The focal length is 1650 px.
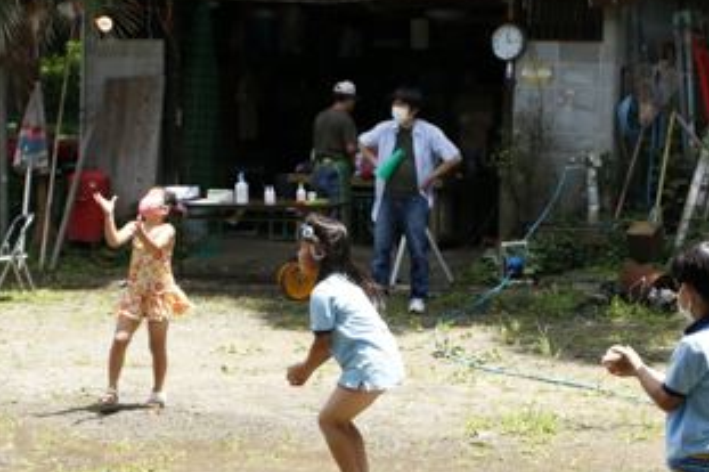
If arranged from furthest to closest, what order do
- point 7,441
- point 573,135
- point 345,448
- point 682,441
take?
point 573,135
point 7,441
point 345,448
point 682,441

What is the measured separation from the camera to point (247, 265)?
16818 millimetres

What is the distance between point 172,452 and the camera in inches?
352

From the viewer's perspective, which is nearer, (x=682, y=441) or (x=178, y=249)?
(x=682, y=441)

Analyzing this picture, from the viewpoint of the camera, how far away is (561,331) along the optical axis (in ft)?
42.6

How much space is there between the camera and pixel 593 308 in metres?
13.9

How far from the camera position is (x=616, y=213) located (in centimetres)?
1615

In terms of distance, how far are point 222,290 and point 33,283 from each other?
1.79 meters

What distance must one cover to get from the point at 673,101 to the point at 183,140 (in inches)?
212

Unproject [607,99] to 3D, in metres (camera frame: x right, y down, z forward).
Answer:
(2.45, -1.32, 16.11)

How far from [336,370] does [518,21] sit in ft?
19.5

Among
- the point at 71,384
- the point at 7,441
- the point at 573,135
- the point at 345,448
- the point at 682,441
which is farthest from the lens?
the point at 573,135

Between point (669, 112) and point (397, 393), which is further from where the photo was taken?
point (669, 112)

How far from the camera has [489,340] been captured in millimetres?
12587

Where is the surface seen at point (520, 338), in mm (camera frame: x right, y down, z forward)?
(1275, 787, 12672)

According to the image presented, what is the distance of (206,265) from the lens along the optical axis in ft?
55.0

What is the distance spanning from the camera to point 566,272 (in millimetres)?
15336

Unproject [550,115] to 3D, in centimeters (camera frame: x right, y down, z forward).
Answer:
(194, -119, 1640)

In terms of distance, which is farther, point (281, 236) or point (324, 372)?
point (281, 236)

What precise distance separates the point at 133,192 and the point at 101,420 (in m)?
8.16

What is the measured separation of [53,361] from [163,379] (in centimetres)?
205

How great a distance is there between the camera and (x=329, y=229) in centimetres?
769

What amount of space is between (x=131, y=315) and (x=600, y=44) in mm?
7723
